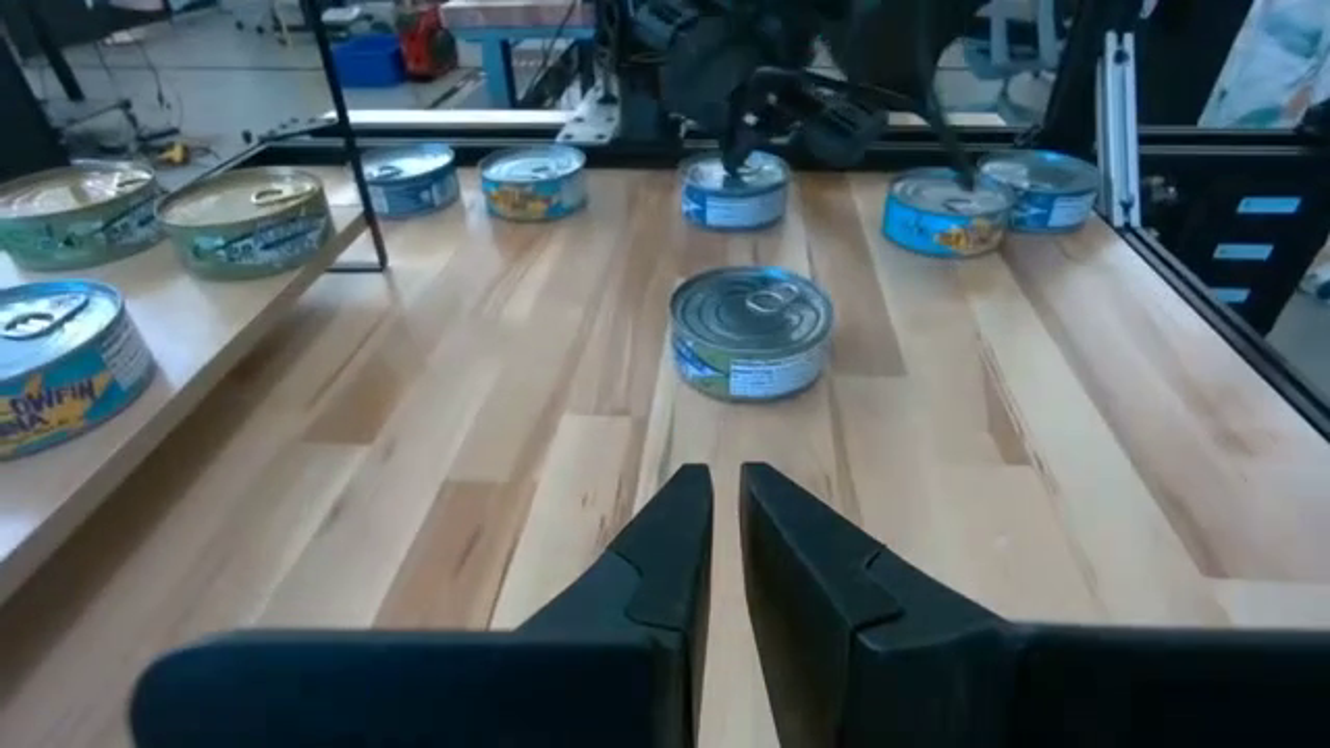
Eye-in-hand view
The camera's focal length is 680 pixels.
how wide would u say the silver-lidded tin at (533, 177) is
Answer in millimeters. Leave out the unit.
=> 78
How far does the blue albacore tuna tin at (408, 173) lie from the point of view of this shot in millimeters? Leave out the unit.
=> 534
